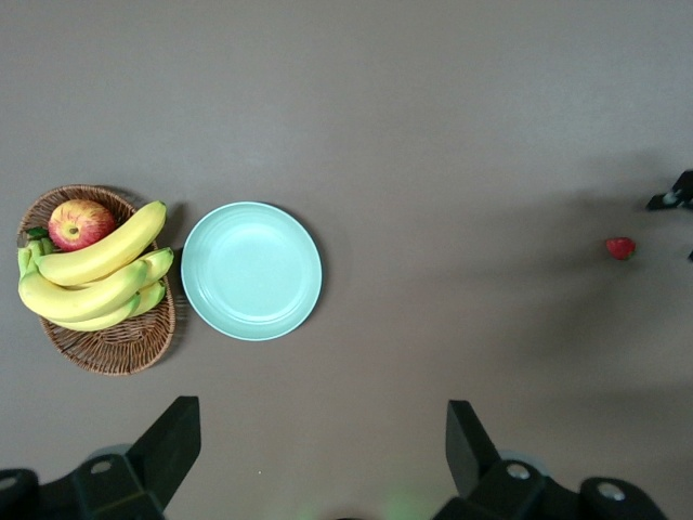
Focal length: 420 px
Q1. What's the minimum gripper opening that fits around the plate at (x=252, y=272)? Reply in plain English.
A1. I'd estimate 19.8 cm.

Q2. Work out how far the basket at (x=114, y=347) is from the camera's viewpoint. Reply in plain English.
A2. It's roughly 62.8 cm from the lens.

